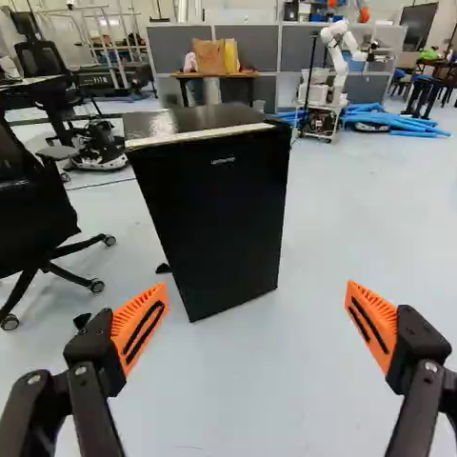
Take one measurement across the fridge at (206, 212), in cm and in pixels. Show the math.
Real size: about 44.0 cm
Endpoints: (152, 217), (283, 205)
Size in pixels = sqrt((283 - 152)^2 + (217 - 205)^2) = 132 px
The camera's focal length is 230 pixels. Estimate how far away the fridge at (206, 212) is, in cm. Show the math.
Depth = focal length * real size / size in pixels = 230 * 44.0 / 132 = 76.7 cm
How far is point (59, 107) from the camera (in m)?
2.131
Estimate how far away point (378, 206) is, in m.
1.769
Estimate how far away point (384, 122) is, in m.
3.074
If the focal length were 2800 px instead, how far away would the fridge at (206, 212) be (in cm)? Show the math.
Depth = focal length * real size / size in pixels = 2800 * 44.0 / 132 = 933.3 cm
